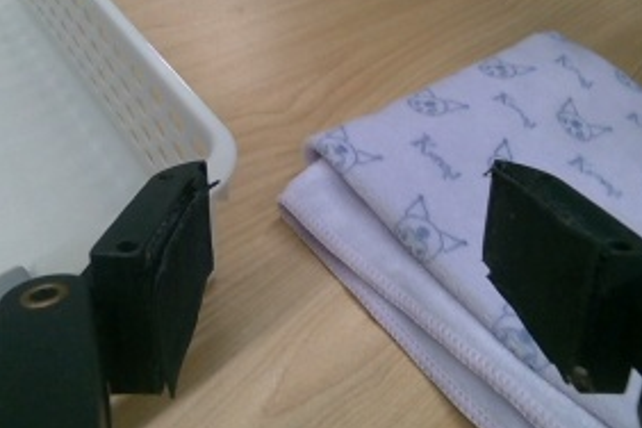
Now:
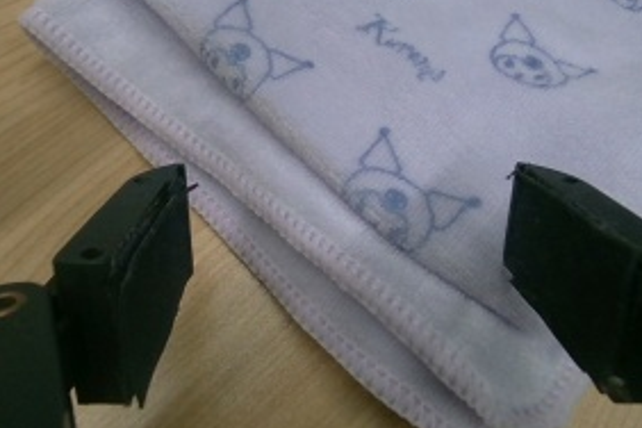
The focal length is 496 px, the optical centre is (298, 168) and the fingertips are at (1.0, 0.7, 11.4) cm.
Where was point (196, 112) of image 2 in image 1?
[390, 266]
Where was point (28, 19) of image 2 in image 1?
[285, 198]
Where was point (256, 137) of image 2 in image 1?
[431, 286]
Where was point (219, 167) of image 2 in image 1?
[406, 303]
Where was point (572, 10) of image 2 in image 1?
[633, 211]
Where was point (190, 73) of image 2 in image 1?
[383, 240]
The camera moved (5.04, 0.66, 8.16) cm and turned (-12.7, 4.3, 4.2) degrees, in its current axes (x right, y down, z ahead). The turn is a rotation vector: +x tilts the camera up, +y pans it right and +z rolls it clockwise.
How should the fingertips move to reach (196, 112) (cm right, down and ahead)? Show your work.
Same point in image 1: (390, 266)
Lens distortion: small
Corrected for the turn = (390, 266) rotated by (12.7, -4.3, -4.2) degrees = (353, 149)
Shift in x = 353 − 196 = 157 px
Pixels from centre = 353 − 298 = 55 px
Depth = (focal length × move right − pixels from centre × move ahead) / shift = (496 × 5.04 − 55 × 8.16) / 157 = (2499.84 − 448.8) / 157 = 2051.04 / 157 = 13.1 cm
Right of the camera = (x − centre x) × depth / focal length = (196 − 298) × 13.1 / 496 = -2.7 cm
Down from the camera = (y − centre y) × depth / focal length = (112 − 168) × 13.1 / 496 = -1.5 cm
Offset = (right, down, depth) − fingertips = (-2.7, -1.5, 13.1) − (1.0, 0.7, 11.4) = (-3.7, -2.2, 1.7) cm
Is that point where the fingertips would close? no
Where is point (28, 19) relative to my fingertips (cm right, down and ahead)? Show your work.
Same point in image 1: (285, 198)
Lens distortion: small
Corrected for the turn = (285, 198) rotated by (12.7, -4.3, -4.2) degrees = (245, 90)
Shift in x = 245 − 28 = 217 px
Pixels from centre = 245 − 298 = -53 px
Depth = (focal length × move right − pixels from centre × move ahead) / shift = (496 × 5.04 − (-53) × 8.16) / 217 = (2499.84 − (-432.48)) / 217 = 2932.32 / 217 = 13.5 cm
Right of the camera = (x − centre x) × depth / focal length = (28 − 298) × 13.5 / 496 = -7.3 cm
Down from the camera = (y − centre y) × depth / focal length = (19 − 168) × 13.5 / 496 = -4.1 cm
Offset = (right, down, depth) − fingertips = (-7.3, -4.1, 13.5) − (1.0, 0.7, 11.4) = (-8.3, -4.8, 2.1) cm
Is that point where the fingertips would close? no
